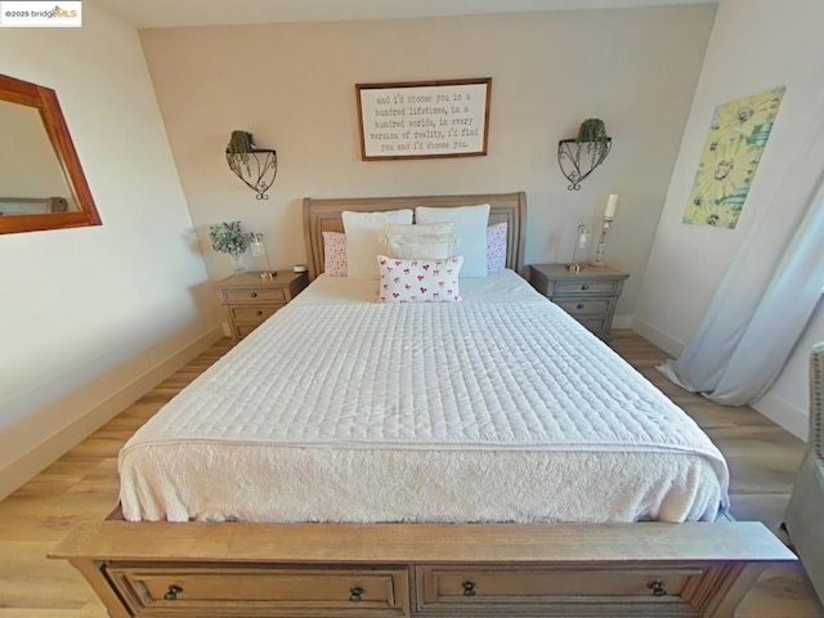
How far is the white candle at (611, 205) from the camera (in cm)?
238.9
